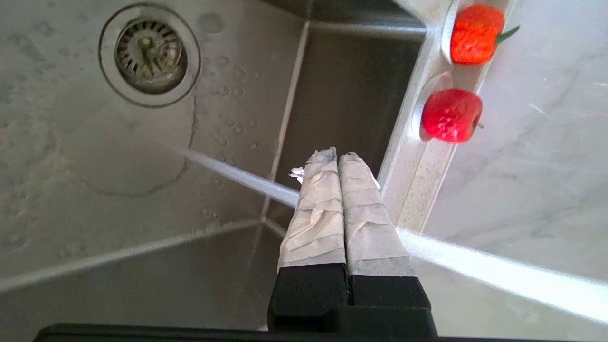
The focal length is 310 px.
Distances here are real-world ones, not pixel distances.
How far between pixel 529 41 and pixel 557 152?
16.7cm

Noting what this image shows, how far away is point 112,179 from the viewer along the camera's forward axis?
0.40 meters

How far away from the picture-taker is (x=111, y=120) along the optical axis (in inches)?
14.83

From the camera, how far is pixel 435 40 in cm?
42.4

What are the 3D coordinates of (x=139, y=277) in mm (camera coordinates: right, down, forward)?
(-223, 141, 415)

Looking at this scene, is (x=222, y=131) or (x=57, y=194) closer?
(x=57, y=194)

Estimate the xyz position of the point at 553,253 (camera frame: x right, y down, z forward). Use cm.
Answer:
(36.7, 11.9, 45.1)

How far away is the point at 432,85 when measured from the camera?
45.2cm

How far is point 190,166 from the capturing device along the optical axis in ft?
1.58

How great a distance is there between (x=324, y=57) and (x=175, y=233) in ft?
1.25

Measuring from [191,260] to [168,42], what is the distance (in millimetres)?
311

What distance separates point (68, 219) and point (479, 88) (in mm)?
609

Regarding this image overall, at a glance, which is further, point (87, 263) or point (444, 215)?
point (444, 215)

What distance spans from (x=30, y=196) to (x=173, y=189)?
168 millimetres

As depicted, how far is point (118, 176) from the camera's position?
40.5cm

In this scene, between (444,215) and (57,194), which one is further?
(444,215)

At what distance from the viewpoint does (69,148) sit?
1.158 ft

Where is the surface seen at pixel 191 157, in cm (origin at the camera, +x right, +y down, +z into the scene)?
(-17.5, -2.5, 47.6)

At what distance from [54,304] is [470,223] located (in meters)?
0.59

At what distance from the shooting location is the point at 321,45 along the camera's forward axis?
1.709ft

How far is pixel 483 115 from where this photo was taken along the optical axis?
0.49 metres
